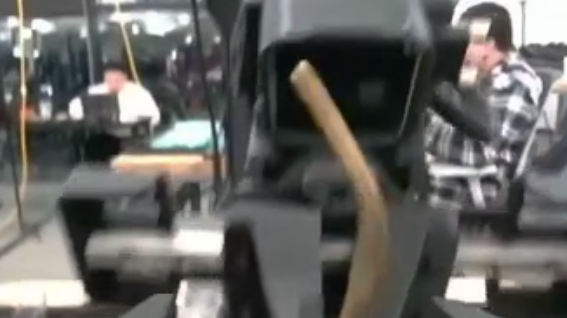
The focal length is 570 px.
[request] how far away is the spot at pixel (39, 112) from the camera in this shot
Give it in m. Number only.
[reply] 3.945
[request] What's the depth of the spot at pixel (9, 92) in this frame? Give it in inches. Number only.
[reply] 154.8
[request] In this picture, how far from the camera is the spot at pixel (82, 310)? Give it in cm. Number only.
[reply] 64.9
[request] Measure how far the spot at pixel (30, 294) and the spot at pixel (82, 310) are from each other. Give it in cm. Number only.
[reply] 9.5
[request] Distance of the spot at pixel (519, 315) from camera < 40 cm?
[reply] yes
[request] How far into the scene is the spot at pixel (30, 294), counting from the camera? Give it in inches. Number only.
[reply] 27.3
